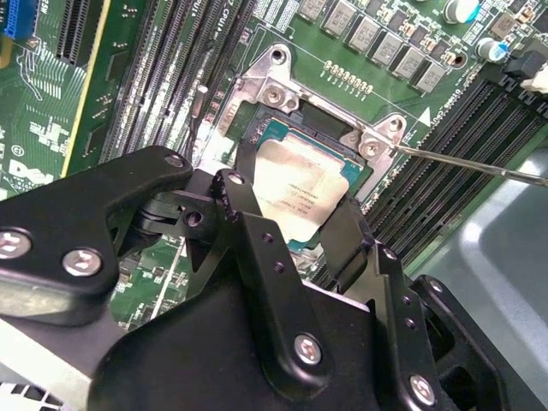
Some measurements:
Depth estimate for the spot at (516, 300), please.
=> Roughly 13.5 centimetres
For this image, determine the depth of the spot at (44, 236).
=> Roughly 6.2 centimetres
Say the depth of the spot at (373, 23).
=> Roughly 11.9 centimetres
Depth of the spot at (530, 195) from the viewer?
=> Roughly 15.1 centimetres
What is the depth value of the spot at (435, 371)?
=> Roughly 7.5 centimetres
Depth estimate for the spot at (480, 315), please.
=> Roughly 14.5 centimetres
